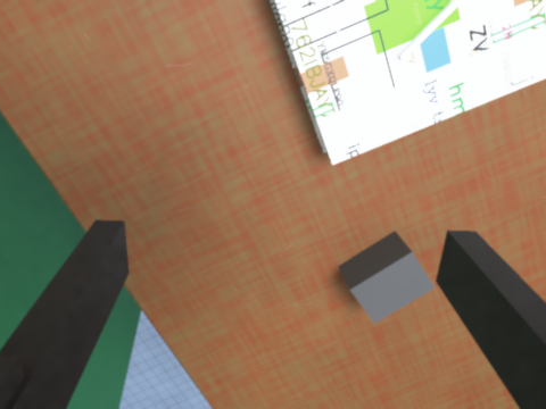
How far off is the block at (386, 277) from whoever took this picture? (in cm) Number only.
30.0
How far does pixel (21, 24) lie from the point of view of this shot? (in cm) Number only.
24.1
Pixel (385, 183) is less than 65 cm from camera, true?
yes
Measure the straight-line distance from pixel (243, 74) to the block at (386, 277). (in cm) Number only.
15.7
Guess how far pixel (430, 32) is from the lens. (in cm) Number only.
24.4
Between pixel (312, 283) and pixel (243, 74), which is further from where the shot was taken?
pixel (312, 283)
